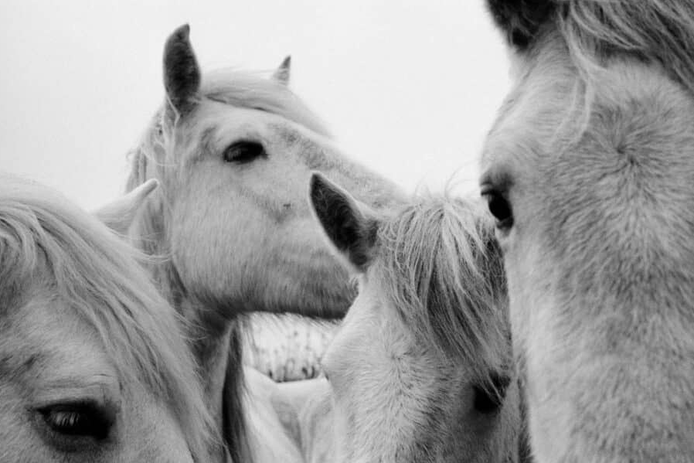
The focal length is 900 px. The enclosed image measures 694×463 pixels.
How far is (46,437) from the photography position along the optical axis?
7.65 feet

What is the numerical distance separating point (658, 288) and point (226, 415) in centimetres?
325

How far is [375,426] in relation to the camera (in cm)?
283

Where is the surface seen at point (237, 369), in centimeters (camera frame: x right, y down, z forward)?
(-60, 76, 500)

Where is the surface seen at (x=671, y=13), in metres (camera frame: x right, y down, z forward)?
(0.85, -0.57, 2.36)

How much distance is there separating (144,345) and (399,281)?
3.00ft

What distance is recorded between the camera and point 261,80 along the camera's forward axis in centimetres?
529

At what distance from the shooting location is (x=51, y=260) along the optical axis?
8.54 ft

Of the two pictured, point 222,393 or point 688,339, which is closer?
point 688,339

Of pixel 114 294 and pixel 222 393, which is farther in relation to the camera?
pixel 222 393

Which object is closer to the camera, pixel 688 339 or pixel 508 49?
pixel 688 339

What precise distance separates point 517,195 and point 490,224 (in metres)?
0.85

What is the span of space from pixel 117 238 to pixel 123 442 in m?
0.81

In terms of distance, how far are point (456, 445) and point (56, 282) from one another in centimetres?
131

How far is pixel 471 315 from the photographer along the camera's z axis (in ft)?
9.89

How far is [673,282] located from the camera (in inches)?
77.9

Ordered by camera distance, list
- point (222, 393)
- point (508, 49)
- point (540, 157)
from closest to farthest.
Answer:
point (540, 157)
point (508, 49)
point (222, 393)

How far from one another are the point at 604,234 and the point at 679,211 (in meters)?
0.17

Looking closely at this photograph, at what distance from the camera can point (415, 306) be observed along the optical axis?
3.02 metres

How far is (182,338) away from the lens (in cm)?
310

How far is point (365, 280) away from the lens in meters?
3.32

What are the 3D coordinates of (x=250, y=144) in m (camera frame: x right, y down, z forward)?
(-0.51, -0.46, 4.77)

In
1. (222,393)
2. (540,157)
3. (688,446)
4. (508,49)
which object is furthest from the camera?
(222,393)
